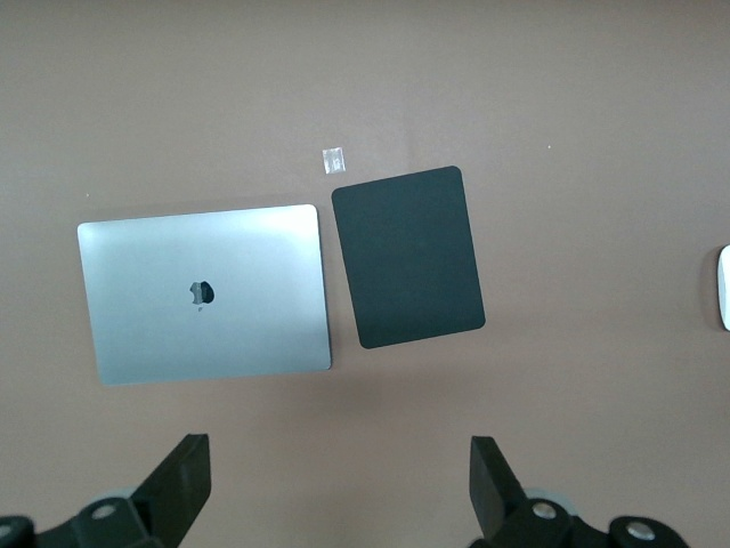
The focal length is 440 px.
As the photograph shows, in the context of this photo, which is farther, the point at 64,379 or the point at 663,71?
the point at 64,379

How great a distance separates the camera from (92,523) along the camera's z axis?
0.333 feet

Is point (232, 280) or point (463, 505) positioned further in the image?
point (463, 505)

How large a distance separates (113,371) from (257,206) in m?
0.286

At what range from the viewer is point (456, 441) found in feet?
1.913

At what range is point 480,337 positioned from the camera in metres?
0.568

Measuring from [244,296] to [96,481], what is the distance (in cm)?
33.5

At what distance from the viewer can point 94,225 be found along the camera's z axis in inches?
21.65

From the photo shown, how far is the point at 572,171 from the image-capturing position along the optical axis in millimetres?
544

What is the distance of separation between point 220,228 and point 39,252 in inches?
9.57

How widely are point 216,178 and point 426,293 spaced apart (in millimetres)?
300

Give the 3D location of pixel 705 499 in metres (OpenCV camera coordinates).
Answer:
(0.450, 0.294, 0.587)

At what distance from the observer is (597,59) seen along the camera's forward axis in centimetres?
52.9

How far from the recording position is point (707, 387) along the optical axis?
1.873 ft

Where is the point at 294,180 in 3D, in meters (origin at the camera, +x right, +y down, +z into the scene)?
(-0.092, -0.122, 0.550)

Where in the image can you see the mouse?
(724, 289)

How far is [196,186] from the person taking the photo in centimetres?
55.2
